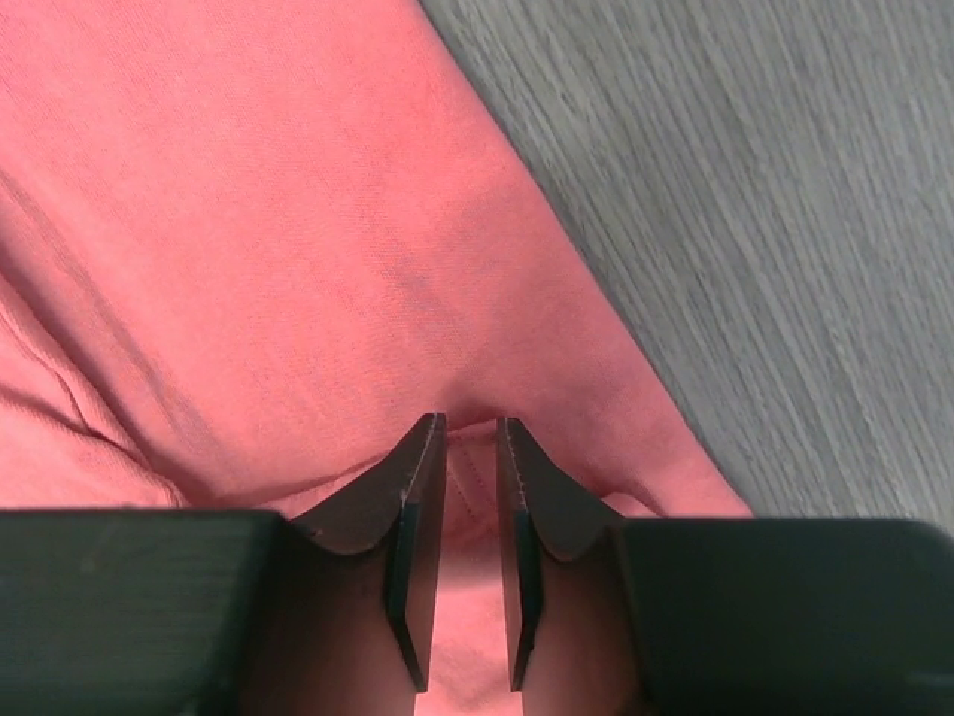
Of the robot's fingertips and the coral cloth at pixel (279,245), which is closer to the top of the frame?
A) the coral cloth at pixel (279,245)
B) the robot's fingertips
A) the coral cloth at pixel (279,245)
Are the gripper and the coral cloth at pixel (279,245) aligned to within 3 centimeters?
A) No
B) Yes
A) No
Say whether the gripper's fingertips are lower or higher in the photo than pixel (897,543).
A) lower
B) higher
B) higher
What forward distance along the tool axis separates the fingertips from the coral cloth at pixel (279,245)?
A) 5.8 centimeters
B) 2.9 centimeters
B) 2.9 centimeters
